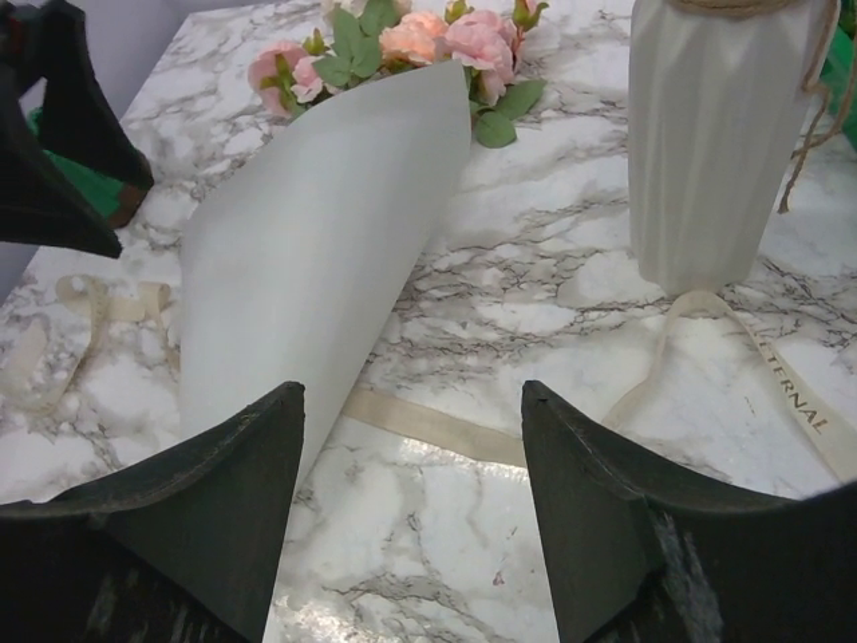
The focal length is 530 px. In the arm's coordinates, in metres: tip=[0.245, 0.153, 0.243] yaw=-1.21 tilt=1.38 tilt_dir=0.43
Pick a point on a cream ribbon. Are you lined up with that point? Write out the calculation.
Cream ribbon: at (397, 415)
Where the gripper would land if lowered vertically: (544, 513)
Offset right in the image ≈ -0.104 m
Offset up in the image ≈ 0.078 m
Image right, in the arm's axes = (cos(yaw), sin(yaw)) = (cos(-1.21), sin(-1.21)) = (0.353, -0.936)
Image up, in the arm's axes = (-sin(yaw), cos(yaw)) = (0.936, 0.353)
Move = offset right × image right + offset up × image up = -0.104 × (0.353, -0.936) + 0.078 × (0.936, 0.353) = (0.036, 0.125) m
Target = tip + move = (0.245, 0.153) + (0.036, 0.125) = (0.281, 0.278) m
Length of the move = √(0.036² + 0.125²) = 0.130 m
Lined up (within 0.02 m)? 0.130 ≥ 0.02, so no
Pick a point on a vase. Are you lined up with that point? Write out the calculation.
Vase: at (718, 101)
Where the gripper would land if lowered vertically: (544, 513)
Offset right in the image ≈ 0.116 m
Offset up in the image ≈ 0.130 m
Image right, in the arm's axes = (cos(yaw), sin(yaw)) = (cos(-1.21), sin(-1.21)) = (0.353, -0.936)
Image up, in the arm's axes = (-sin(yaw), cos(yaw)) = (0.936, 0.353)
Move = offset right × image right + offset up × image up = 0.116 × (0.353, -0.936) + 0.130 × (0.936, 0.353) = (0.163, -0.063) m
Target = tip + move = (0.245, 0.153) + (0.163, -0.063) = (0.408, 0.090) m
Length of the move = √(0.163² + (-0.063)²) = 0.175 m
Lined up (within 0.02 m)? 0.175 ≥ 0.02, so no
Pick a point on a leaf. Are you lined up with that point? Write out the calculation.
Leaf: at (496, 130)
Where the gripper would land if lowered vertically: (544, 513)
Offset right in the image ≈ -0.005 m
Offset up in the image ≈ 0.334 m
Image right, in the arm's axes = (cos(yaw), sin(yaw)) = (cos(-1.21), sin(-1.21)) = (0.353, -0.936)
Image up, in the arm's axes = (-sin(yaw), cos(yaw)) = (0.936, 0.353)
Move = offset right × image right + offset up × image up = -0.005 × (0.353, -0.936) + 0.334 × (0.936, 0.353) = (0.311, 0.123) m
Target = tip + move = (0.245, 0.153) + (0.311, 0.123) = (0.556, 0.276) m
Length of the move = √(0.311² + 0.123²) = 0.334 m
Lined up (within 0.02 m)? 0.334 ≥ 0.02, so no
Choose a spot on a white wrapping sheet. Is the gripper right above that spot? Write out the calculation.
White wrapping sheet: at (301, 251)
Where the gripper would land if lowered vertically: (544, 513)
Offset right in the image ≈ -0.118 m
Offset up in the image ≈ 0.149 m
Image right, in the arm's axes = (cos(yaw), sin(yaw)) = (cos(-1.21), sin(-1.21)) = (0.353, -0.936)
Image up, in the arm's axes = (-sin(yaw), cos(yaw)) = (0.936, 0.353)
Move = offset right × image right + offset up × image up = -0.118 × (0.353, -0.936) + 0.149 × (0.936, 0.353) = (0.098, 0.163) m
Target = tip + move = (0.245, 0.153) + (0.098, 0.163) = (0.343, 0.316) m
Length of the move = √(0.098² + 0.163²) = 0.190 m
Lined up (within 0.02 m)? 0.190 ≥ 0.02, so no
